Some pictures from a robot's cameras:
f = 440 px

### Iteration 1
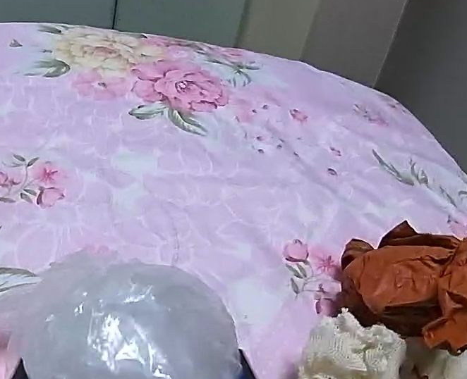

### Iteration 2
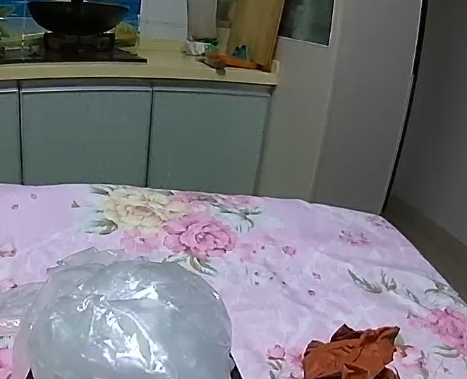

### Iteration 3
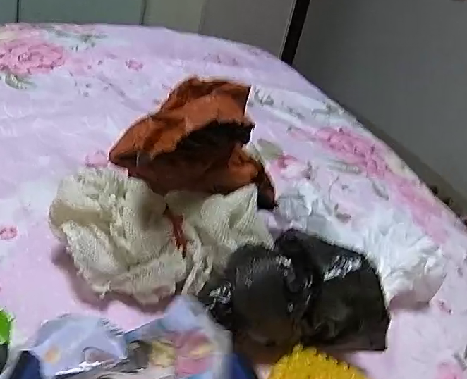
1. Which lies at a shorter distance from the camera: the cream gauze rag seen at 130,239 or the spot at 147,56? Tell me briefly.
The cream gauze rag seen at 130,239 is nearer.
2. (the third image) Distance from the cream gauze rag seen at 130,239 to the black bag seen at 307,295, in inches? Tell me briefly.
Best guess: 2.7 inches.
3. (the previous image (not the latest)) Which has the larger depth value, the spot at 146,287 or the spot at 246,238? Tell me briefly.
My answer is the spot at 246,238.
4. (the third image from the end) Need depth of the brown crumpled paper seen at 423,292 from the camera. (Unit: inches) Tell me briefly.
Around 5.8 inches.
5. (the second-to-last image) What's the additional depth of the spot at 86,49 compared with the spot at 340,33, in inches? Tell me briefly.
It's 9.8 inches farther away.
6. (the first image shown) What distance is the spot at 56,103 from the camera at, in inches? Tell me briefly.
The camera is 10.8 inches from the spot at 56,103.
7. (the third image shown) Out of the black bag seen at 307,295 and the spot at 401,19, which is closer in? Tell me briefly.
The black bag seen at 307,295 is closer.
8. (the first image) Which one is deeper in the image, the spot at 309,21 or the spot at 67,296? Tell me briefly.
the spot at 309,21
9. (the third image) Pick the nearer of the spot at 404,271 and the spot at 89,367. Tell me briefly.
The spot at 89,367, by the look of it.
